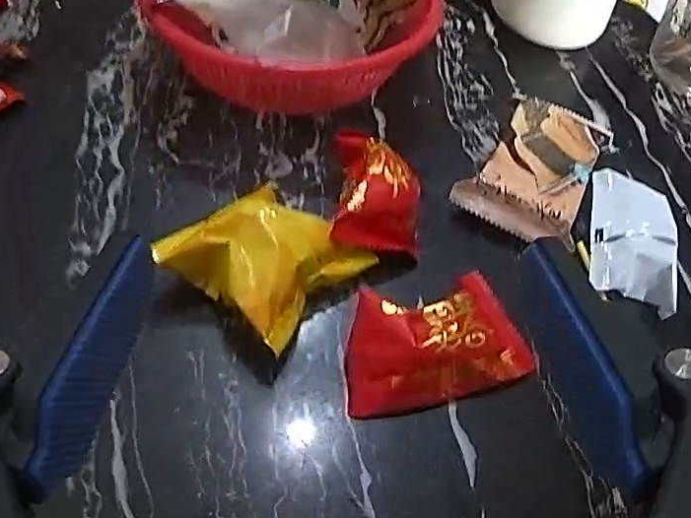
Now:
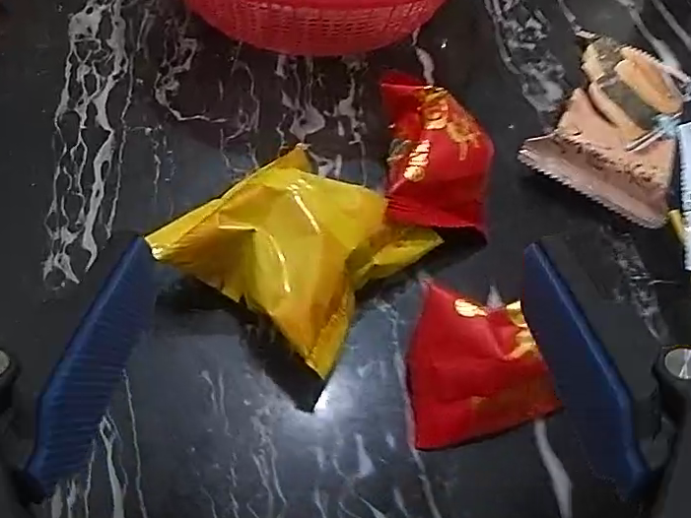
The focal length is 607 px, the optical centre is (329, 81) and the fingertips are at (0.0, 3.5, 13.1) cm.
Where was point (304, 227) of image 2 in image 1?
[266, 241]
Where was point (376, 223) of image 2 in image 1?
[323, 242]
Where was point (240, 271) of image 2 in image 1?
[218, 275]
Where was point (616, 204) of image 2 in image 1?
[528, 236]
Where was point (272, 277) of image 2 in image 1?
[241, 276]
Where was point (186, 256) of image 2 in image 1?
[179, 262]
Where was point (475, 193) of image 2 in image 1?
[406, 224]
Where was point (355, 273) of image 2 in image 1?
[305, 278]
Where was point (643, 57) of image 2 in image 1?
[568, 115]
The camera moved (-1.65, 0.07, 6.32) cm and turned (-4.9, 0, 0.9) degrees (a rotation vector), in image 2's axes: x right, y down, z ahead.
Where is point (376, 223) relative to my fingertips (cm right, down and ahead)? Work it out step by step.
Match in image 1: (323, 242)
Lens distortion: small
Without the rotation = (323, 242) rotated by (4.9, 0, -0.9) degrees = (325, 188)
Shift in x = 325 - 376 = -51 px
Pixels from centre = 325 - 329 = -4 px
Depth = (focal length · move right - pixels from centre · move ahead) / shift = (607 · (-1.65) - (-4) · 6.32) / (-51) = (-1001.55 - (-25.28)) / (-51) = -976.27 / (-51) = 19.1 cm
Right of the camera = (x - centre x) · depth / focal length = (376 - 329) · 19.1 / 607 = 1.5 cm
Down from the camera = (y - centre y) · depth / focal length = (223 - 81) · 19.1 / 607 = 4.5 cm
Offset = (right, down, depth) - fingertips = (1.5, 4.5, 19.1) - (0.0, 3.5, 13.1) = (1.5, 1.0, 6.0) cm
Would closing now pinch that exact spot? no
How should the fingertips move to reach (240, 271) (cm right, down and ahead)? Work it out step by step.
Match in image 1: (218, 275)
Lens distortion: small
Without the rotation = (218, 275) rotated by (4.9, 0, -0.9) degrees = (223, 221)
Shift in y = 221 - 271 = -50 px
Pixels from centre = 221 - 81 = 140 px
Depth = (focal length · move down - pixels from centre · move ahead) / shift = (607 · 0.07 - 140 · 6.32) / (-50) = (42.49 - 884.8) / (-50) = -842.31 / (-50) = 16.8 cm
Right of the camera ≈ -2.6 cm
Down from the camera ≈ 5.5 cm
Offset = (right, down, depth) - fingertips = (-2.6, 5.5, 16.8) - (0.0, 3.5, 13.1) = (-2.6, 2.0, 3.7) cm
Would closing now pinch that exact spot? no
